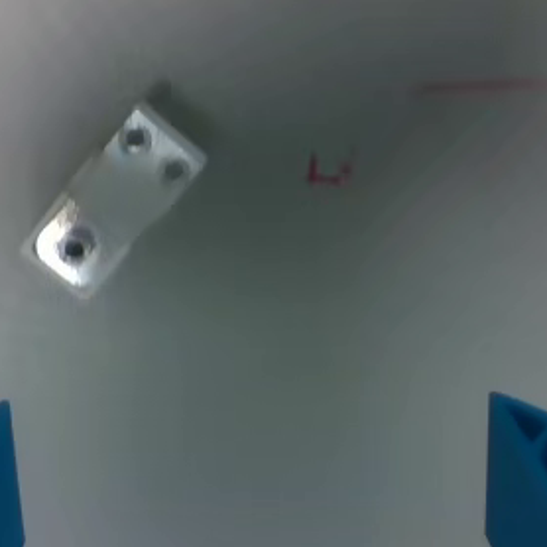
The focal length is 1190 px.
Considering only width, is the small metal bracket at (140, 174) too wide to pass between fingers opened to 0.9 cm?
A. Yes
B. No
Answer: A. Yes
Tell me: right or left, which way does the small metal bracket have to move to be centred across the width of the photo?
A. right
B. left
Answer: A. right
